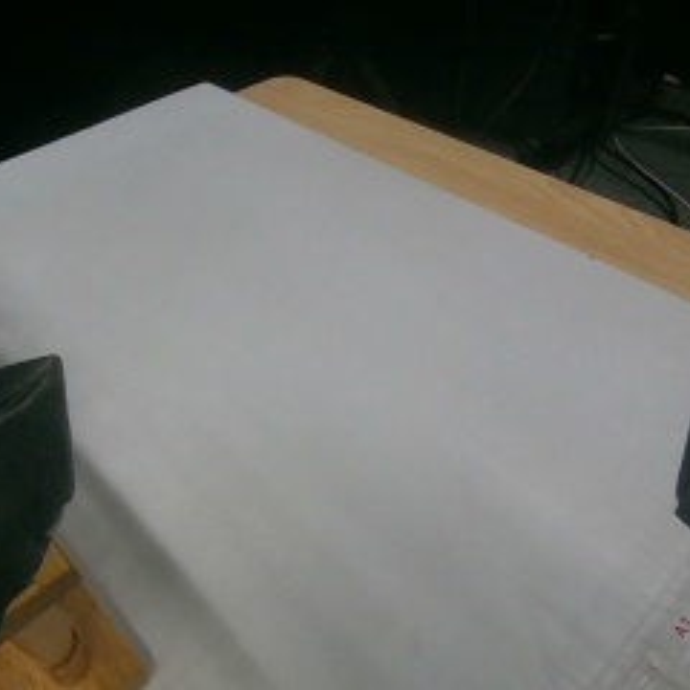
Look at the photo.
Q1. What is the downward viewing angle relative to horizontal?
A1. 45°

